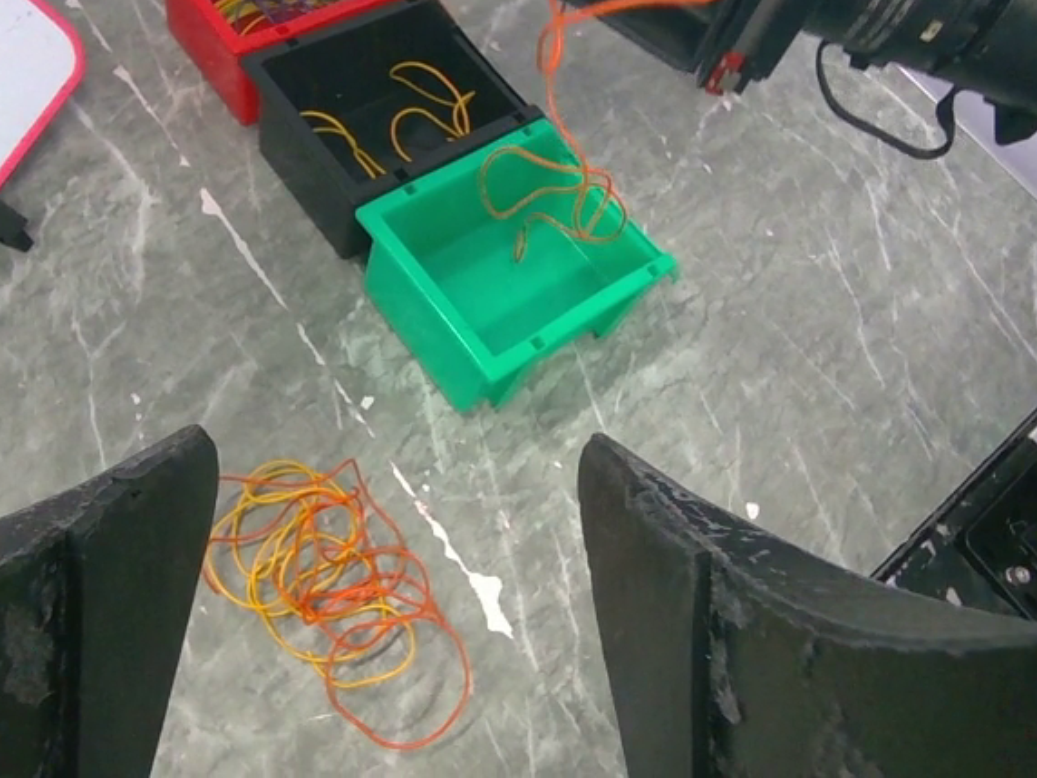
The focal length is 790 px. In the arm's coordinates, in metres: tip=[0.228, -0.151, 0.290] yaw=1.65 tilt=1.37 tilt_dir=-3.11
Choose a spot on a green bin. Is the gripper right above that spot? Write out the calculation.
Green bin: at (441, 316)
Spot straight below the gripper: (299, 630)
Offset right in the picture ≈ 0.056 m
Offset up in the picture ≈ 0.145 m
Picture right, in the arm's axes = (cos(yaw), sin(yaw)) = (cos(1.65), sin(1.65)) = (-0.079, 0.997)
Picture up, in the arm's axes = (-sin(yaw), cos(yaw)) = (-0.997, -0.079)
Move = offset right * picture right + offset up * picture up = 0.056 * (-0.079, 0.997) + 0.145 * (-0.997, -0.079) = (-0.149, 0.044) m
New position = tip + move = (0.228, -0.151) + (-0.149, 0.044) = (0.079, -0.107) m
Length of the move = sqrt((-0.149)^2 + 0.044^2) = 0.155 m
Lined up (within 0.02 m)? 0.155 >= 0.02, so no
